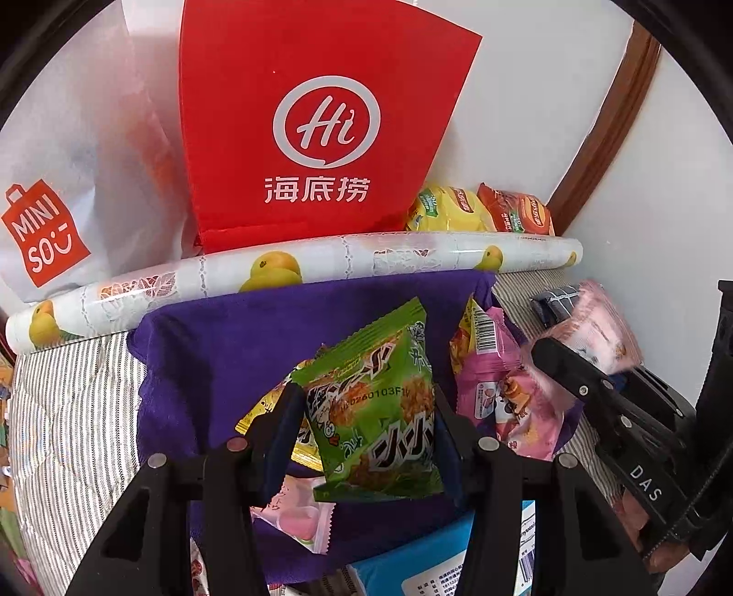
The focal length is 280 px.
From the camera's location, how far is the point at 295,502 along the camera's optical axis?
0.467 ft

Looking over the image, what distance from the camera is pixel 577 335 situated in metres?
0.125

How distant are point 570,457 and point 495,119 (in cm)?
45.9

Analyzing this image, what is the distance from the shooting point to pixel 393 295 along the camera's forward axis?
269mm

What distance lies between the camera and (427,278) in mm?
279

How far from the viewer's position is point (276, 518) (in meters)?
0.131

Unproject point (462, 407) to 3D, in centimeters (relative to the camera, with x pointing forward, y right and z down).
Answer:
(20.0, 7.8, 6.9)

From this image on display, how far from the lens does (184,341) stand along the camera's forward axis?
7.74 inches

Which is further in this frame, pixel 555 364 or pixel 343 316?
pixel 343 316

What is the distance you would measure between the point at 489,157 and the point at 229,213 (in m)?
0.413

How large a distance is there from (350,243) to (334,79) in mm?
142

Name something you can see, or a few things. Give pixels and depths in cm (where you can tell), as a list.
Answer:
- blue box (412, 560)
- green snack packet (376, 403): 8.7 cm
- purple cloth (220, 357): 21.0 cm

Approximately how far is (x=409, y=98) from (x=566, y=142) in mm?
466

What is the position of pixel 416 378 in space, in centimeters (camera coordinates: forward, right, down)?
(9.3, 1.8, 2.0)

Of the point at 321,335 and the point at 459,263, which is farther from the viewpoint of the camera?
the point at 459,263

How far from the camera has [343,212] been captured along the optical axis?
26.2cm

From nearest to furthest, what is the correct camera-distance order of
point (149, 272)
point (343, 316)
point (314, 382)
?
point (314, 382), point (149, 272), point (343, 316)

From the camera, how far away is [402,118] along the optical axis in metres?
0.189
